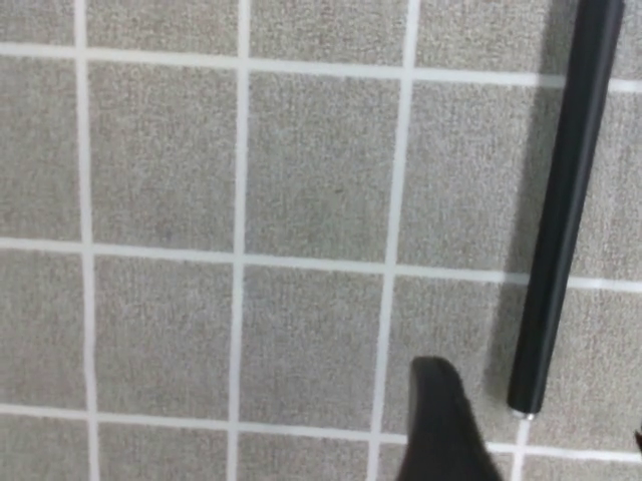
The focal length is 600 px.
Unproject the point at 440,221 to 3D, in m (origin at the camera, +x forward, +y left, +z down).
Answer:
(0.153, -0.031, -0.007)

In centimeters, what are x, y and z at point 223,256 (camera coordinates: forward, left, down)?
(16.0, 2.5, 0.2)

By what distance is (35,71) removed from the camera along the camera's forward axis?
0.154m

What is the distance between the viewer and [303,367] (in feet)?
0.542

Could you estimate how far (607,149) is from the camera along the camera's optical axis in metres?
0.147

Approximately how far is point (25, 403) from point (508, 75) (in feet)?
0.518

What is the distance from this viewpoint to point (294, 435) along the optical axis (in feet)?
0.559

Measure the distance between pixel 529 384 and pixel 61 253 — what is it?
0.128 m

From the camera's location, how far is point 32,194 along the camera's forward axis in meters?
0.161

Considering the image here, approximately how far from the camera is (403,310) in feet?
0.523

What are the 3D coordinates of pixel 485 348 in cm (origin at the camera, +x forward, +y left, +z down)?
(16.0, -4.4, 2.6)

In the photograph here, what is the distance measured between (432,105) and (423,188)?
2.0cm

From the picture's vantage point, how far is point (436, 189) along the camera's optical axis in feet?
0.497

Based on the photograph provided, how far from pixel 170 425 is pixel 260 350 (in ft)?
0.116

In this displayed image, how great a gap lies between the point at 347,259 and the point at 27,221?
0.282ft

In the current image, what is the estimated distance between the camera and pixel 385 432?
0.549 ft

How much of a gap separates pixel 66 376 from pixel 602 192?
150 millimetres

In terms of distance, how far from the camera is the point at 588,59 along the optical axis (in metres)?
0.138
